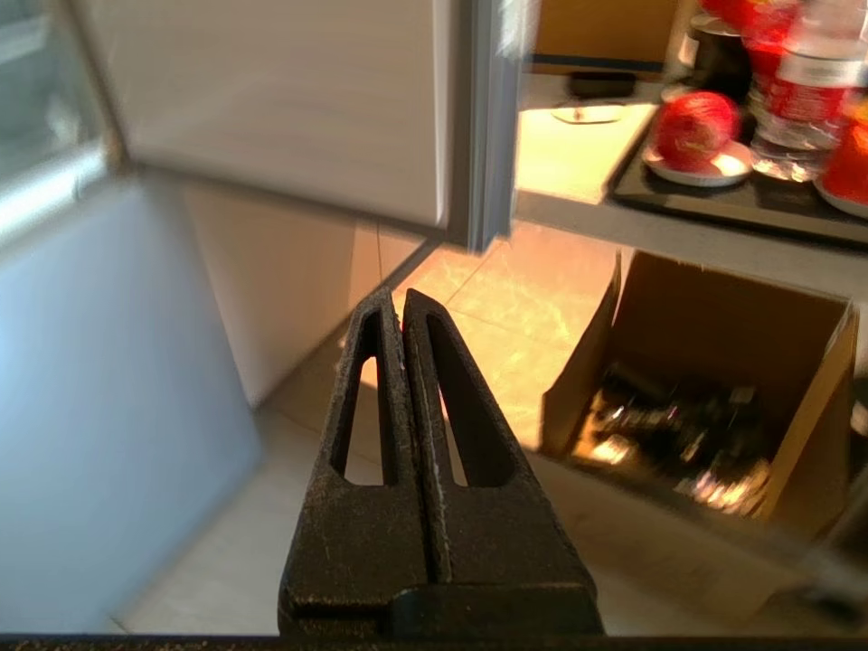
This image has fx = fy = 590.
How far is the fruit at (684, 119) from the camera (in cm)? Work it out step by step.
Physical size ≈ 7.1 cm
Endpoints: (667, 103), (718, 151)
Size in the image = √((718 - 667)² + (151 - 103)²) = 70 px
Distance = focal length × physical size / size in the image = 590 × 7.1 / 70 = 59.8 cm
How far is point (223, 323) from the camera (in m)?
1.200
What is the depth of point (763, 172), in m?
0.617
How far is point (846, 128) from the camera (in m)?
0.562
